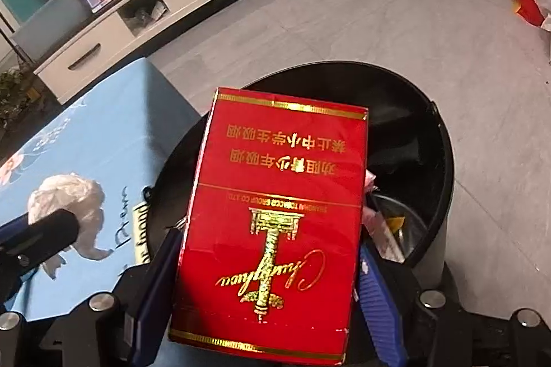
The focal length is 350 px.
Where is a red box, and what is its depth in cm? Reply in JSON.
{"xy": [270, 251], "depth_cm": 10.1}
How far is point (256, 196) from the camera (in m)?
0.107
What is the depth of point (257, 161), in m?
0.111
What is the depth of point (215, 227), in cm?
10.4
